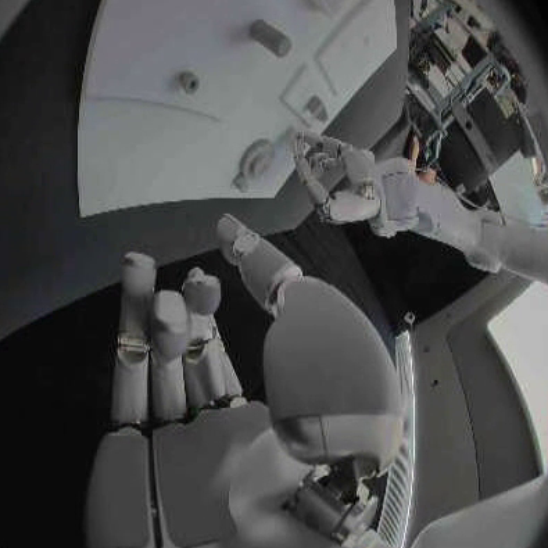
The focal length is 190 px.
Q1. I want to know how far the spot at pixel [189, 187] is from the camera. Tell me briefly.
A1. Looking through the camera, the spot at pixel [189, 187] is about 23.2 cm away.

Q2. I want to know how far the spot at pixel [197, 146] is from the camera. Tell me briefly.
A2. Looking through the camera, the spot at pixel [197, 146] is about 18.8 cm away.

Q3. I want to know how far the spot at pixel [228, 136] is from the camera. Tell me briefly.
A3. Looking through the camera, the spot at pixel [228, 136] is about 20.9 cm away.

